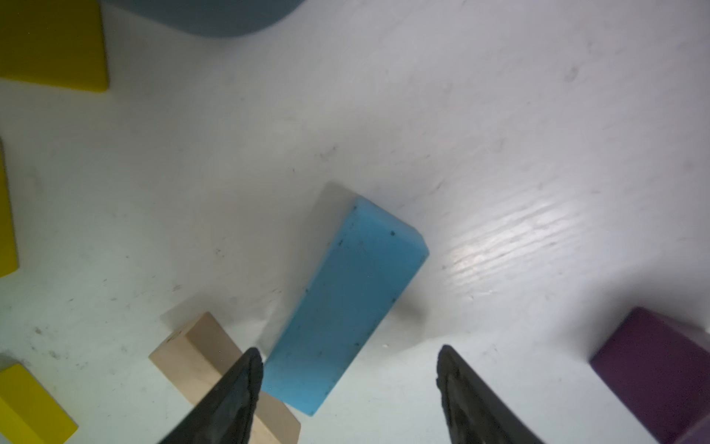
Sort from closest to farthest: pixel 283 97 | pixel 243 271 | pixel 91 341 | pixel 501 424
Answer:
pixel 501 424 < pixel 283 97 < pixel 243 271 < pixel 91 341

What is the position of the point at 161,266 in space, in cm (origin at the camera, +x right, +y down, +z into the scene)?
(-8.3, 2.0, 10.8)

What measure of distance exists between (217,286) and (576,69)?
0.144m

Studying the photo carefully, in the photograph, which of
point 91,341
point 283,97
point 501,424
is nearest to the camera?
point 501,424

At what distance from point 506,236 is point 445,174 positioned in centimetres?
3.1

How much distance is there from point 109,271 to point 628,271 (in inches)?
8.11

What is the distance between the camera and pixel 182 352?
0.339ft

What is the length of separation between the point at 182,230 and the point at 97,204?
37 millimetres

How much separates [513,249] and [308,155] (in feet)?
0.258

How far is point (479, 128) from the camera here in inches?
3.02

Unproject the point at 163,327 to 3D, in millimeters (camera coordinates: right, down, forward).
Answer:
(-90, 49, 119)

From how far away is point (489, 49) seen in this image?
7.0 cm

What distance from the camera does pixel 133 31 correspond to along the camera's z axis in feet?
0.266

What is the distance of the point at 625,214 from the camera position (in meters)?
0.079

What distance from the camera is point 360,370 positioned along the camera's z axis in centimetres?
11.4

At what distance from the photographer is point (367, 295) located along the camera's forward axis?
0.086 meters

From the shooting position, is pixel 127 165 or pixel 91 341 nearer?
pixel 127 165

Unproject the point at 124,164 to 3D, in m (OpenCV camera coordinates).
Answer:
(-0.087, -0.019, 0.096)

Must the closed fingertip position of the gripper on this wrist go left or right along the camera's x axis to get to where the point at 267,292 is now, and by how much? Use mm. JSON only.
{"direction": "left", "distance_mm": 36}

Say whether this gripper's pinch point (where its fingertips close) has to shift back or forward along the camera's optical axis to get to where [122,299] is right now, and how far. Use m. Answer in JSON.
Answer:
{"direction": "forward", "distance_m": 0.021}

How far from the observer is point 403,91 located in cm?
7.6

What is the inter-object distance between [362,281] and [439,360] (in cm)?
4.3

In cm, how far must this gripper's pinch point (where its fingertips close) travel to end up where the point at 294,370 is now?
2.4

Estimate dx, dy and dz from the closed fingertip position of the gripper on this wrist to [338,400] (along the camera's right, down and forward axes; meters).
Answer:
(-0.006, 0.032, 0.026)

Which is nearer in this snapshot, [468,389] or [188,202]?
[468,389]

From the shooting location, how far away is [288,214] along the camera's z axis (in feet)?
0.310
